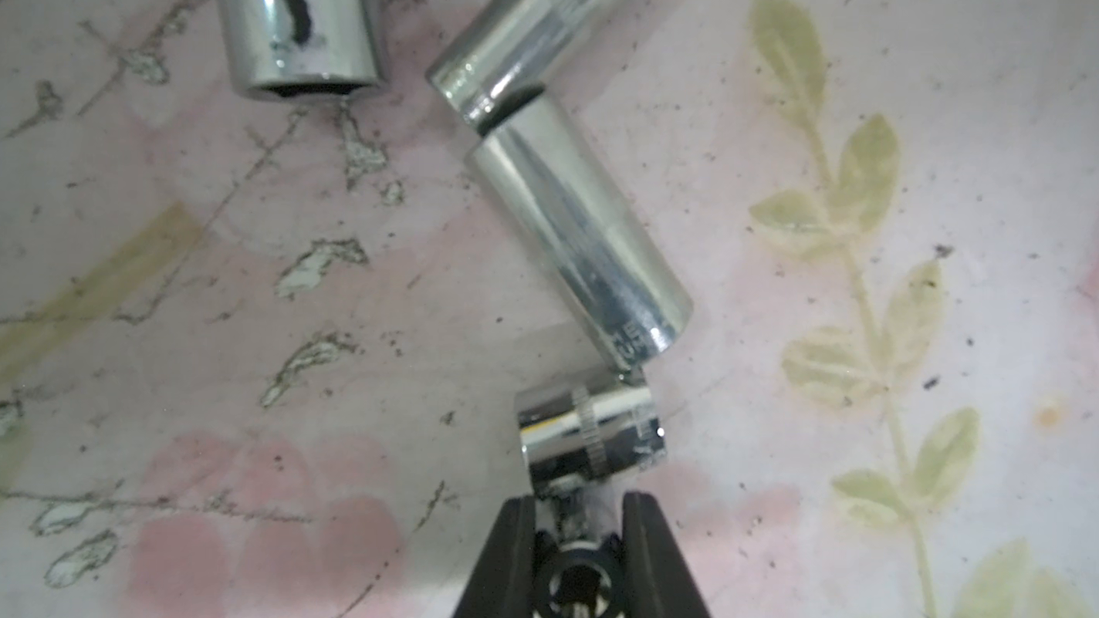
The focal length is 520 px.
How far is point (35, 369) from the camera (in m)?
0.10
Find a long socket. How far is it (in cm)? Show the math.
Pixel: (577, 240)
Endpoints: (505, 119), (665, 351)
Size in the image = √((665 - 505)² + (351 - 119)²) = 282 px
Actual size ≈ 4.7 cm
Depth = focal length · actual size / size in the image = 520 · 4.7 / 282 = 8.7 cm
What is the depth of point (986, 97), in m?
0.11
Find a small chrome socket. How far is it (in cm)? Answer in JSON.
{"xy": [588, 440], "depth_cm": 9.3}
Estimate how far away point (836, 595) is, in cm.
12.4
